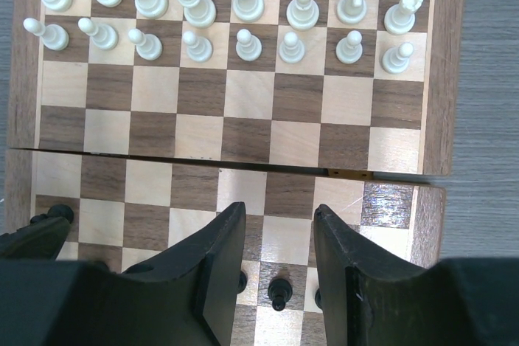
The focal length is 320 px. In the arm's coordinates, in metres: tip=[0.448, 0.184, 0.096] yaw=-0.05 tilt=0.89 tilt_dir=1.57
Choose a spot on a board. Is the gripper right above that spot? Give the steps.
Board: at (318, 113)
Going straight down, the gripper lands at: (283, 203)
Offset right in the picture ≈ 0.022 m
Offset up in the picture ≈ 0.056 m
Picture right, in the arm's axes = (cos(yaw), sin(yaw)) = (cos(-0.05), sin(-0.05)) = (0.999, -0.050)
Picture up, in the arm's axes = (-sin(yaw), cos(yaw)) = (0.050, 0.999)
Move = offset right × picture right + offset up × picture up = 0.022 × (0.999, -0.050) + 0.056 × (0.050, 0.999) = (0.025, 0.055) m
Goal = tip + move = (0.448, 0.184) + (0.025, 0.055) = (0.473, 0.239) m
Length of the move = √(0.025² + 0.055²) = 0.060 m
Lined up (within 0.02 m)? 0.060 ≥ 0.02, so no
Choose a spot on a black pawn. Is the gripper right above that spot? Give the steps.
Black pawn: at (279, 288)
Going straight down, the gripper lands at: (283, 203)
Offset right in the picture ≈ -0.002 m
Offset up in the picture ≈ -0.053 m
Picture right, in the arm's axes = (cos(yaw), sin(yaw)) = (cos(-0.05), sin(-0.05)) = (0.999, -0.050)
Picture up, in the arm's axes = (-sin(yaw), cos(yaw)) = (0.050, 0.999)
Move = offset right × picture right + offset up × picture up = -0.002 × (0.999, -0.050) + (-0.053) × (0.050, 0.999) = (-0.005, -0.053) m
Goal = tip + move = (0.448, 0.184) + (-0.005, -0.053) = (0.443, 0.131) m
Length of the move = √((-0.005)² + (-0.053)²) = 0.053 m
Lined up (within 0.02 m)? 0.053 ≥ 0.02, so no
